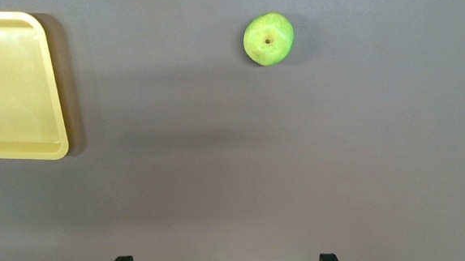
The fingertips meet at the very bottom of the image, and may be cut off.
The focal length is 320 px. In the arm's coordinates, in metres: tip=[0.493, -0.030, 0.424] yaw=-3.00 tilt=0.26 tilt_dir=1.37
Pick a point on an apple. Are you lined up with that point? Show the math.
Apple: pixel (269, 39)
Spot straight below the gripper: (260, 96)
Error right in the image ≈ 0.015 m
Error up in the image ≈ 0.098 m
Image right, in the arm's axes = (cos(yaw), sin(yaw)) = (cos(-3.00), sin(-3.00)) = (-0.990, -0.141)
Image up, in the arm's axes = (-sin(yaw), cos(yaw)) = (0.141, -0.990)
Move = error right × image right + error up × image up = 0.015 × (-0.990, -0.141) + 0.098 × (0.141, -0.990) = (-0.001, -0.099) m
Goal = tip + move = (0.493, -0.030) + (-0.001, -0.099) = (0.492, -0.129) m
Distance to move = √((-0.001)² + (-0.099)²) = 0.099 m
Lined up (within 0.02 m)? 0.099 ≥ 0.02, so no
